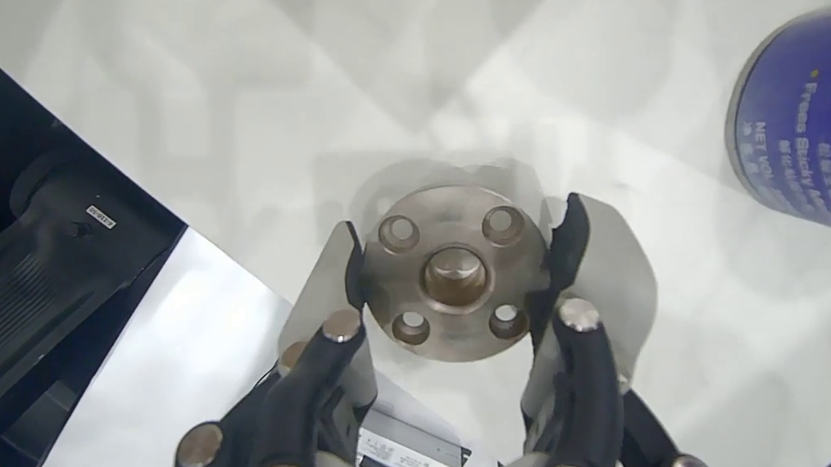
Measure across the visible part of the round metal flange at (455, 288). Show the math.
Real size ≈ 5.2 cm
Edge pixels: (455, 185), (455, 360)
Apparent size = 360 − 185 = 175 px
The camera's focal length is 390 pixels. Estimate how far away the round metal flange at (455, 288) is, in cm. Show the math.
Depth = focal length × real size / apparent size = 390 × 5.2 / 175 = 11.6 cm
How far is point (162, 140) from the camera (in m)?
0.132
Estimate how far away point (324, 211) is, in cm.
13.6
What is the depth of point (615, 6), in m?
0.114
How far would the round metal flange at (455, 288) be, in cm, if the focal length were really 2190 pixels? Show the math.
Depth = focal length × real size / apparent size = 2190 × 5.2 / 175 = 65.1 cm
